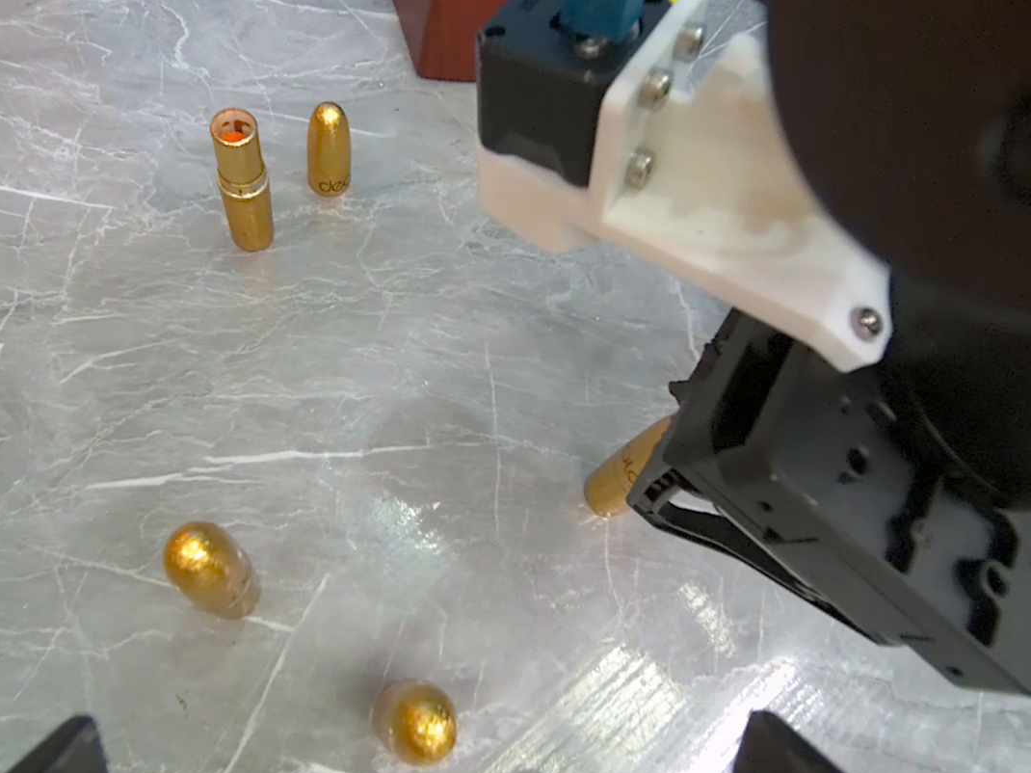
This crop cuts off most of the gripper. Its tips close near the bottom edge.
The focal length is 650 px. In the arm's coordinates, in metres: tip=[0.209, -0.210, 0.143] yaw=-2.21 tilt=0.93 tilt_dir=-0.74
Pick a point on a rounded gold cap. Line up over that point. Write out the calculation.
Rounded gold cap: pixel (331, 148)
Spot straight below the gripper: (390, 735)
Gap right in the image ≈ -0.026 m
Gap up in the image ≈ 0.204 m
Image right, in the arm's axes = (cos(yaw), sin(yaw)) = (cos(-2.21), sin(-2.21)) = (-0.597, -0.803)
Image up, in the arm's axes = (-sin(yaw), cos(yaw)) = (0.803, -0.597)
Move = gap right × image right + gap up × image up = -0.026 × (-0.597, -0.803) + 0.204 × (0.803, -0.597) = (0.179, -0.101) m
Target = tip + move = (0.209, -0.210) + (0.179, -0.101) = (0.388, -0.311) m
Length of the move = √(0.179² + (-0.101)²) = 0.206 m
Lined up already (within 0.02 m)? 0.206 ≥ 0.02, so no
